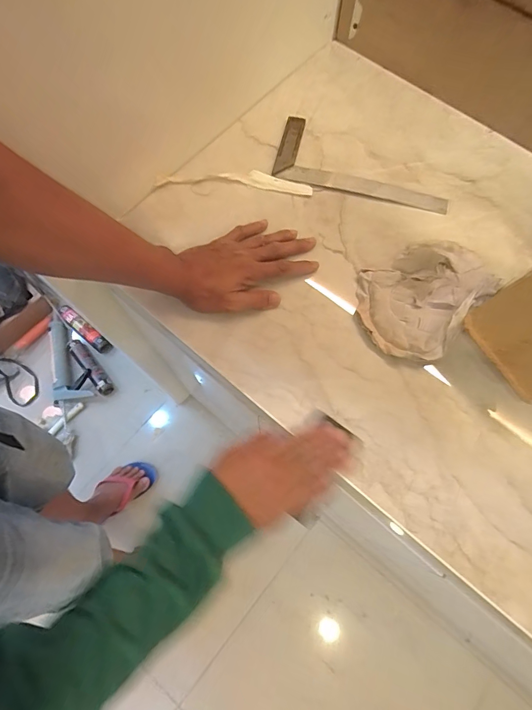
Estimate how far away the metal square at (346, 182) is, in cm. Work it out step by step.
Edges: (275, 157), (448, 201)
Real size ~ 25.9 cm
Size in the image = sqrt((448 - 275)**2 + (201 - 157)**2) = 179 px
Focal length ~ 390 px
Distance = focal length * real size / size in the image = 390 * 25.9 / 179 = 56.4 cm
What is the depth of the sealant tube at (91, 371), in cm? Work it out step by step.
Edges: (71, 340), (110, 394)
Real size ~ 22.2 cm
Size in the image = sqrt((110 - 71)**2 + (394 - 340)**2) = 67 px
Distance = focal length * real size / size in the image = 390 * 22.2 / 67 = 129.2 cm
